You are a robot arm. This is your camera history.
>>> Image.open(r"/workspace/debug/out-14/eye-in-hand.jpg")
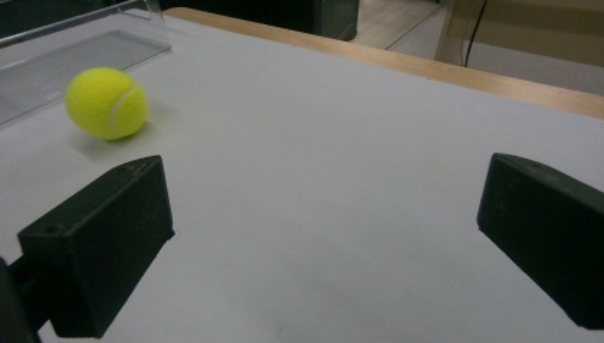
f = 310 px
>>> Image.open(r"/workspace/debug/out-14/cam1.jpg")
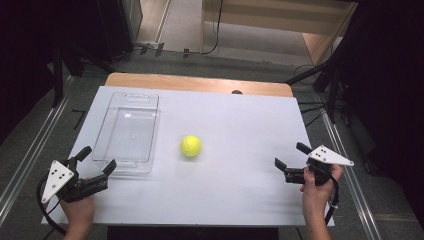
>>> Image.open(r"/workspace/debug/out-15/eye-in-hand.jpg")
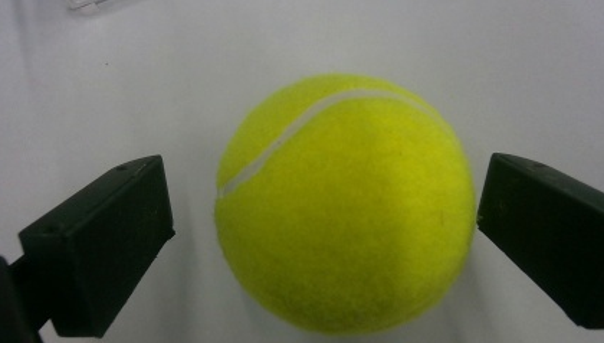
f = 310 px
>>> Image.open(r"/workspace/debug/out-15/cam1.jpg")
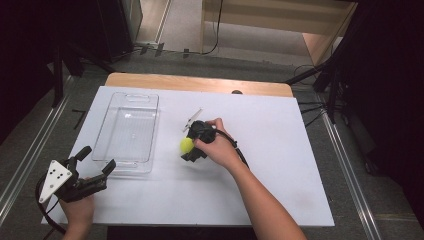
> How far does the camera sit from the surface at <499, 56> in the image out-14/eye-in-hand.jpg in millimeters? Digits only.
1823
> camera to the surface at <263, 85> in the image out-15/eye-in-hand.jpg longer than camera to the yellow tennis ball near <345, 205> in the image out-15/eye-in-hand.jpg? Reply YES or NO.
YES
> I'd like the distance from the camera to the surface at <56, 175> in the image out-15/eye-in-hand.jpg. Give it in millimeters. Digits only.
132
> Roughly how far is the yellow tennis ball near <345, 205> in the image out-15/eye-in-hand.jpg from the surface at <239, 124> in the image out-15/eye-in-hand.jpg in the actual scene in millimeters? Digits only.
77
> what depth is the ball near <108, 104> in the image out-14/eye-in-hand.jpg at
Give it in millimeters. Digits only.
273
